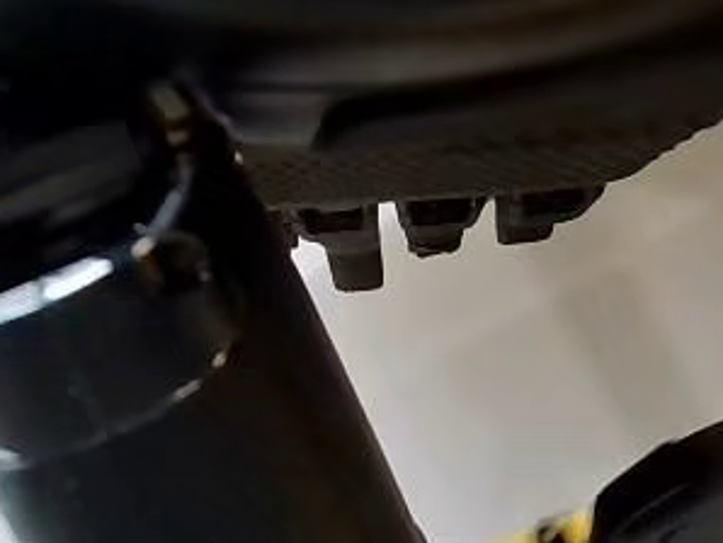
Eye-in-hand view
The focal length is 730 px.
Relative to the camera, the surface at (340,461) sits at a depth of 0.066 m.
The estimated depth of the surface at (76,328) from the camera is 0.054 m.
The actual distance between the surface at (88,15) and the surface at (54,333) is close to 0.022 m.
Seen from the camera, the surface at (88,15) lies at a depth of 0.054 m.
distance from the surface at (76,328) to the surface at (340,461) is roughly 0.026 m
Along the camera's viewing axis, the surface at (433,52) is 0.059 m out.
The depth of the surface at (54,333) is 0.054 m.
Relative to the camera, the surface at (90,432) sits at a depth of 0.055 m.
